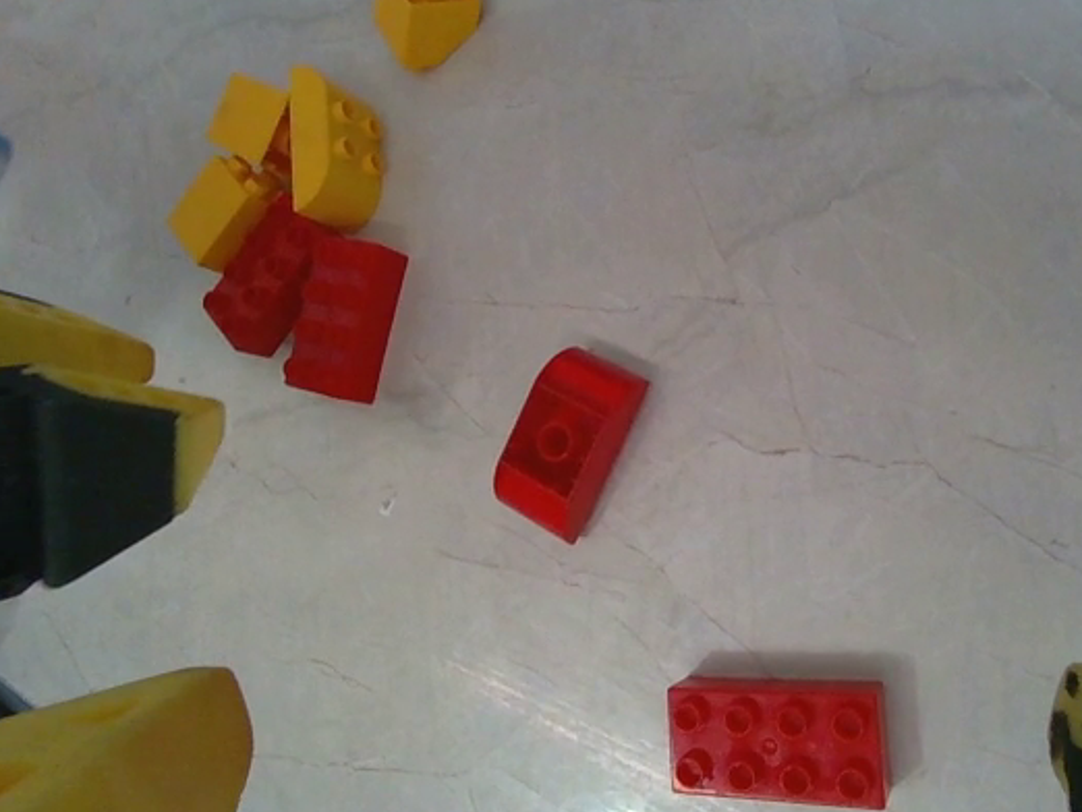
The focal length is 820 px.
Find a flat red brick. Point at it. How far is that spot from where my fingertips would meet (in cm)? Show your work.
Where the fingertips would meet: at (648, 709), depth ≈ 9.3 cm
Flat red brick: at (780, 742), depth ≈ 23.9 cm
Forward = object depth − fingertip depth = 23.9 − 9.3 = 14.6 cm
Right of the fingertips ≈ 4.1 cm
Down from the fingertips ≈ 6.5 cm
Total distance = √(forward² + right² + down²) = √(14.6² + 4.1² + 6.5²) = 16.5 cm
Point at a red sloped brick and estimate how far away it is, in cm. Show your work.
Pixel: (568, 442)
Opposite edges: (531, 519), (604, 359)
Size in pixels = √((604 − 531)² + (519 − 359)²) = 176 px
Actual size ≈ 6.0 cm
Distance = focal length × actual size ÷ size in pixels = 820 × 6.0 ÷ 176 = 28.0 cm
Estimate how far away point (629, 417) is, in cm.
28.1
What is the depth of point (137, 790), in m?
0.075
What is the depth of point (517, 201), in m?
0.319
